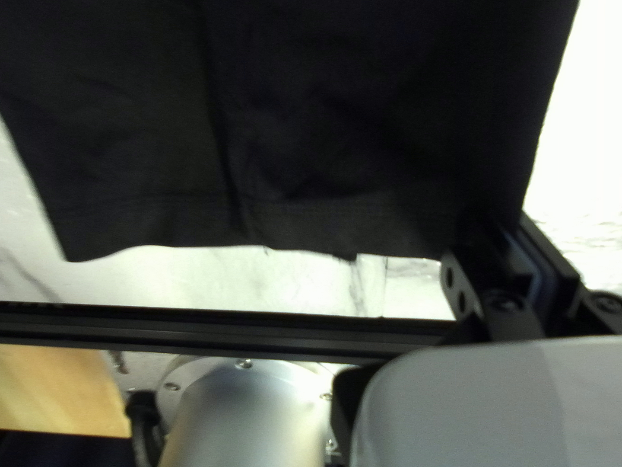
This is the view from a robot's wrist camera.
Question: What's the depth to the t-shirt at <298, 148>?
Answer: About 7.0 in

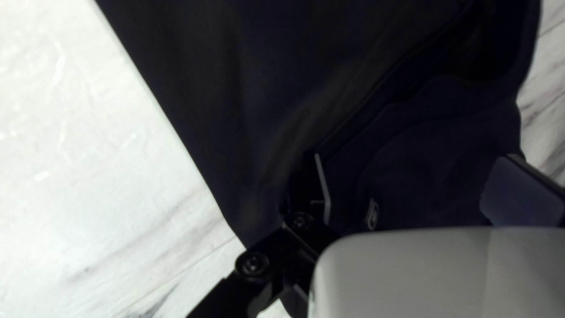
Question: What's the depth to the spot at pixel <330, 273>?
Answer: About 2.7 in

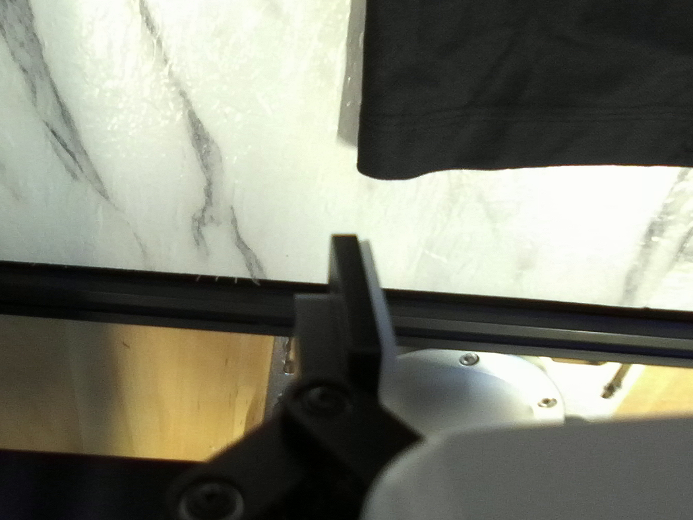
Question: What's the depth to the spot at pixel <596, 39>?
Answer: About 10.0 in

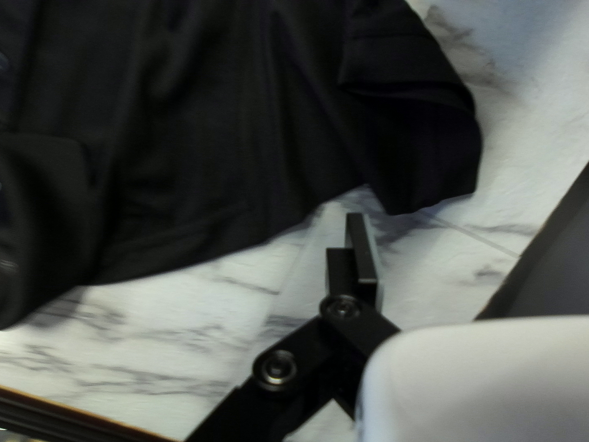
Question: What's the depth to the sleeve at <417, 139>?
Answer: About 11.5 in

